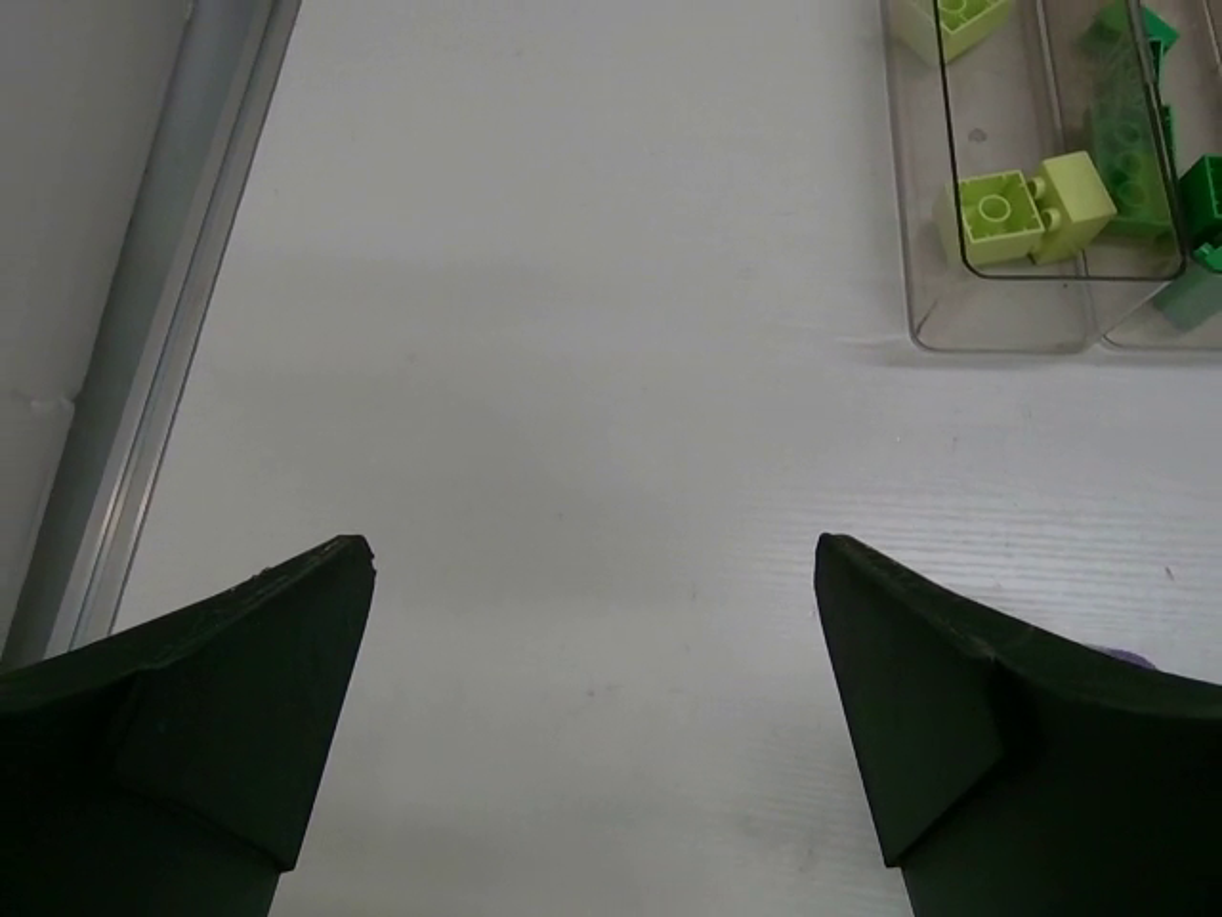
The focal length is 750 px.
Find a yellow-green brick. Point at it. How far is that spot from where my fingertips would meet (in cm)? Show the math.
Where the fingertips would meet: at (586, 550), depth ≈ 14.9 cm
Yellow-green brick: at (1072, 195), depth ≈ 30.2 cm
Ahead = object depth - fingertip depth = 30.2 - 14.9 = 15.3 cm
Right of the fingertips ≈ 19.2 cm
Down from the fingertips ≈ -12.8 cm
Straight-line distance = √(ahead² + right² + down²) = √(15.3² + 19.2² + (-12.8)²) = 27.7 cm
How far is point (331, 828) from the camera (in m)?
0.275
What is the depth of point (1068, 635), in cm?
28.1
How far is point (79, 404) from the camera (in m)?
0.403
